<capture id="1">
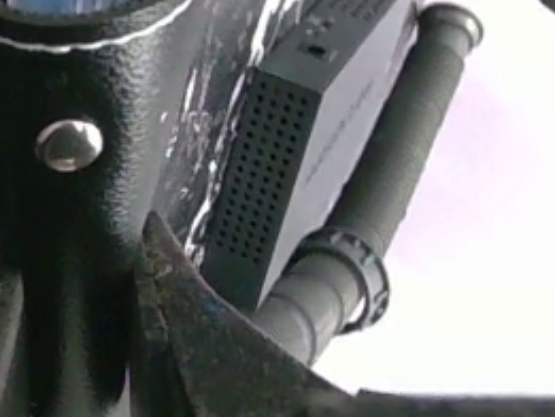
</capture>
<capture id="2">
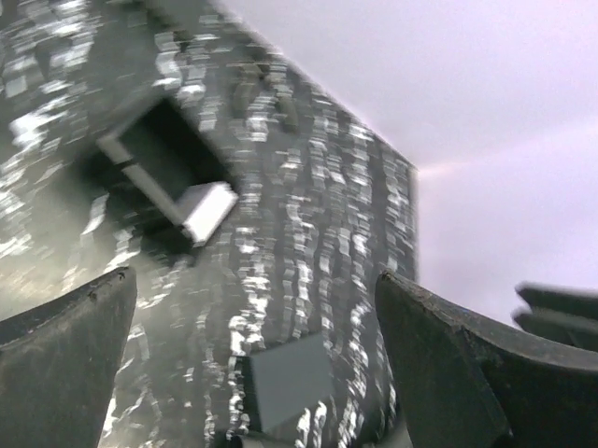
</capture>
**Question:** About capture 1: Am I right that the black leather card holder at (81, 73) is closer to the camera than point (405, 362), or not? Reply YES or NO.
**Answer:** YES

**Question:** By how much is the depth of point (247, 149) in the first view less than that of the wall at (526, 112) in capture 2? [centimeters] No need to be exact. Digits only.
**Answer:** 54

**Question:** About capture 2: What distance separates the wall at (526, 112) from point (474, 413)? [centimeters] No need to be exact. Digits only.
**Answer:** 93

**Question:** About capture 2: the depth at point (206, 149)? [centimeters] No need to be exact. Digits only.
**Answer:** 50

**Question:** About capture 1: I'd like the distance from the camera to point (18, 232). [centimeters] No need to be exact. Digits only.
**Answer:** 10

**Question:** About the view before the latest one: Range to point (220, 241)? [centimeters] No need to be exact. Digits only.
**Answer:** 36

